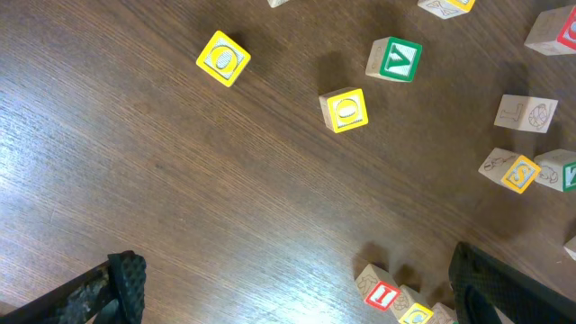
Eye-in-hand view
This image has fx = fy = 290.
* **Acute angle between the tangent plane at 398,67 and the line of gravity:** 90 degrees
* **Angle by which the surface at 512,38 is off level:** 0 degrees
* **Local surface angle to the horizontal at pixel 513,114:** 89 degrees
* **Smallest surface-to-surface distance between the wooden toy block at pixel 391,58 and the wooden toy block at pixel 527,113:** 110 mm
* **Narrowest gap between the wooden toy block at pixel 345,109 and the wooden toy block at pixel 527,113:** 142 mm
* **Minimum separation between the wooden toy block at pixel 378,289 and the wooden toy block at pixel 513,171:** 139 mm
